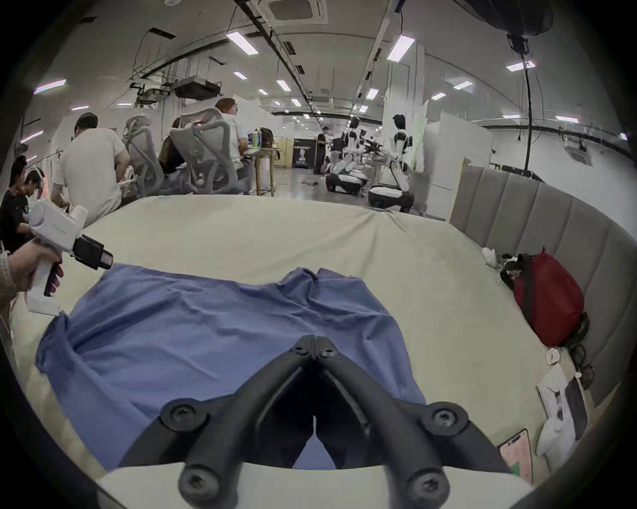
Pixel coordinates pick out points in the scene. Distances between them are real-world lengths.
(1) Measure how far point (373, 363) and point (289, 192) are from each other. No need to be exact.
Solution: Best guess: 366 cm.
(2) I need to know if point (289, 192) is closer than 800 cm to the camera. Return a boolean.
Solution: True
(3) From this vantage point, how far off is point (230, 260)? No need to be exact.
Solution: Depth: 38 cm.
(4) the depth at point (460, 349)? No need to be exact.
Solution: About 22 cm.
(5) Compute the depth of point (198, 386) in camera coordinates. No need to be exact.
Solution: Close to 15 cm.
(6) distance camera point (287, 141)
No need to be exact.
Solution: Roughly 645 cm.
